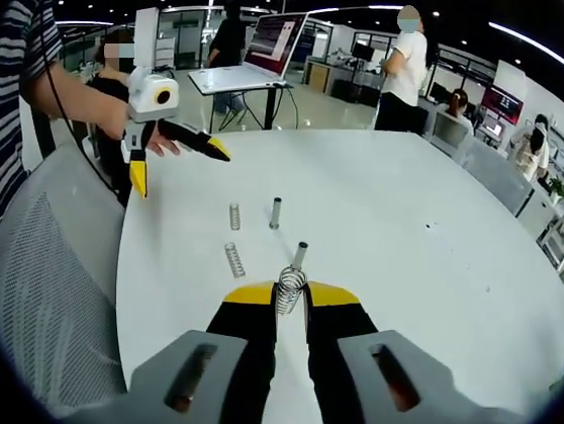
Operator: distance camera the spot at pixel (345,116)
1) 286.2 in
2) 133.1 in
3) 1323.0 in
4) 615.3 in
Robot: 2) 133.1 in
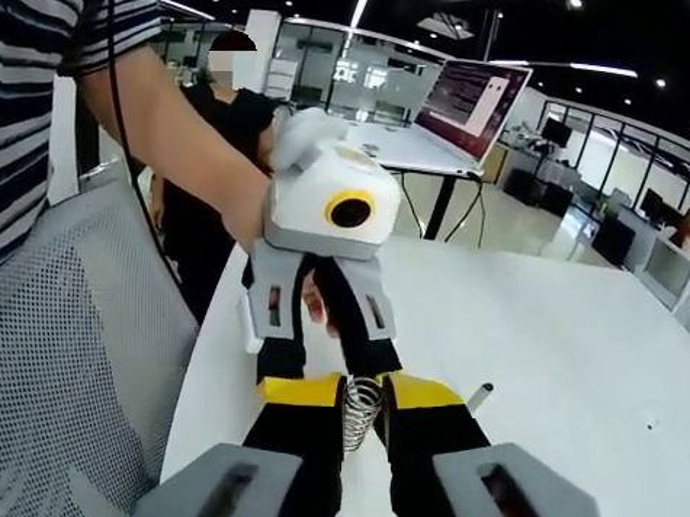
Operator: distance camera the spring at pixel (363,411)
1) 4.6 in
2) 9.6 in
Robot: 1) 4.6 in
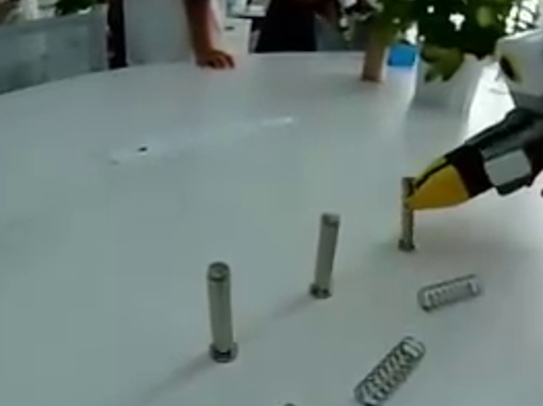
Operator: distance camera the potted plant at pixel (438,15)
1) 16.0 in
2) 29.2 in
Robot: 2) 29.2 in
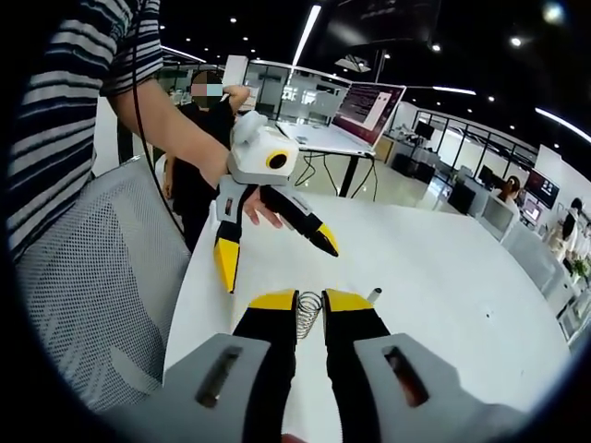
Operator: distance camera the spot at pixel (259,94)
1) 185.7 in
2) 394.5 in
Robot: 1) 185.7 in
